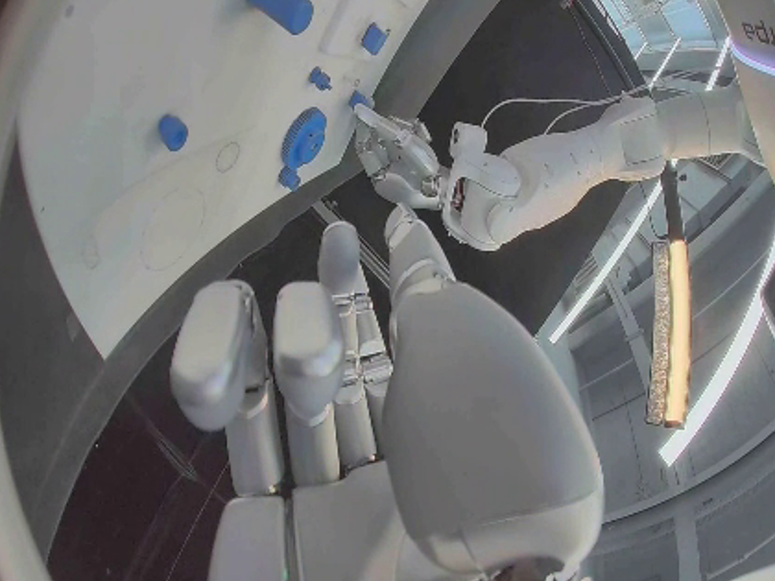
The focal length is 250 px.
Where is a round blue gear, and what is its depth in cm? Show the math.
Position in the image: (305, 135)
Edges: (290, 168), (319, 110)
Size in the image = √((319 − 290)² + (168 − 110)²) = 65 px
Physical size ≈ 6.1 cm
Distance = focal length × physical size / size in the image = 250 × 6.1 / 65 = 23.5 cm
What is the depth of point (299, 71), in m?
0.168
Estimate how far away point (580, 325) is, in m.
3.071
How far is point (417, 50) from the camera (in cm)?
35.2
